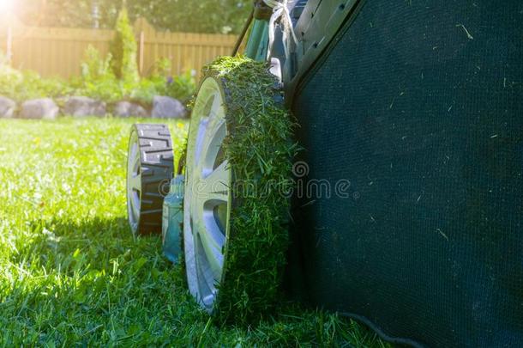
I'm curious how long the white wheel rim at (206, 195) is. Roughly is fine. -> 0.3 meters or so.
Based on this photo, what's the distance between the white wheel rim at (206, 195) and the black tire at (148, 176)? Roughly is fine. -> Roughly 0.4 meters.
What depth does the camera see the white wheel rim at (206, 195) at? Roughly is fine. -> Close to 1.2 meters.
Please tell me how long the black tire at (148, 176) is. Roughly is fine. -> 0.2 meters, roughly.
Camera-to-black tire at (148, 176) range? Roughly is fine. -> Its depth is about 1.5 meters.
